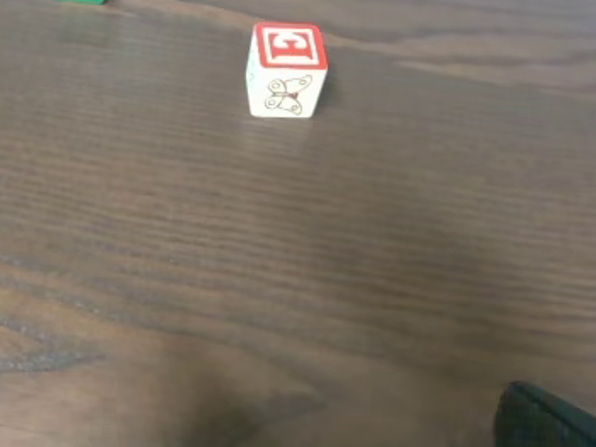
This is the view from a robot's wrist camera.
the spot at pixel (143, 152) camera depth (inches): 9.3
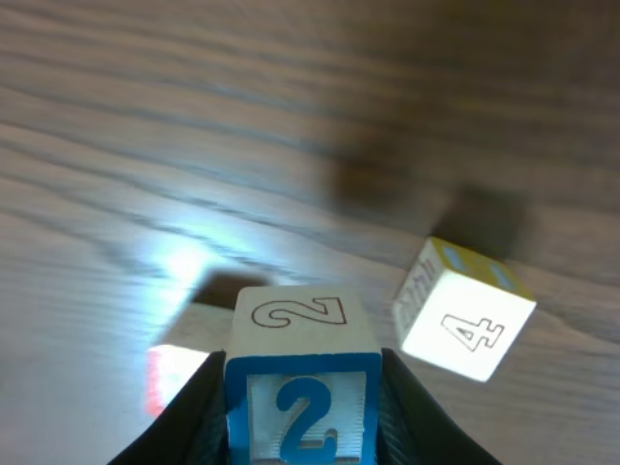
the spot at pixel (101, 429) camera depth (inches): 7.5
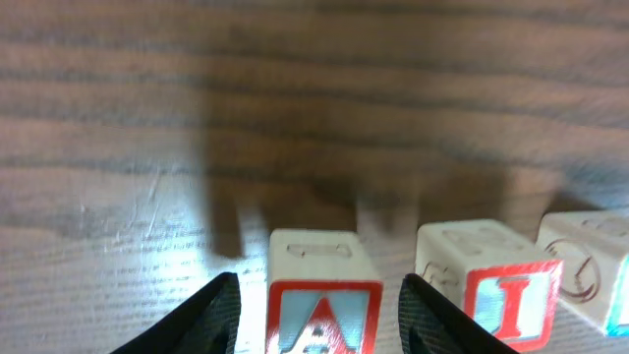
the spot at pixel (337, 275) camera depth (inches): 3.2
